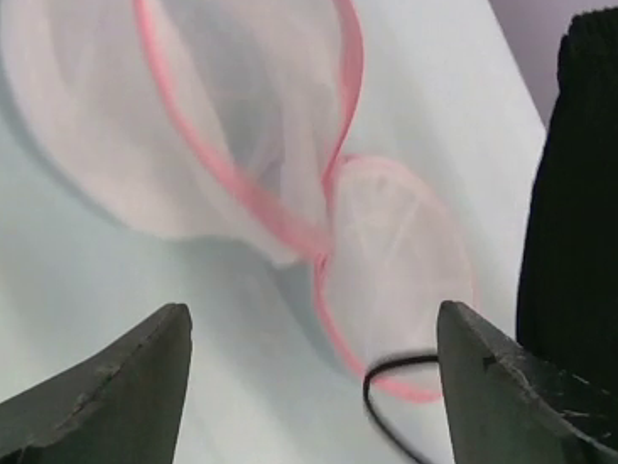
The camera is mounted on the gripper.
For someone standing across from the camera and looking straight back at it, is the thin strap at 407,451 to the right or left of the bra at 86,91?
Left
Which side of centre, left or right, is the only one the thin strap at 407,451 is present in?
Right
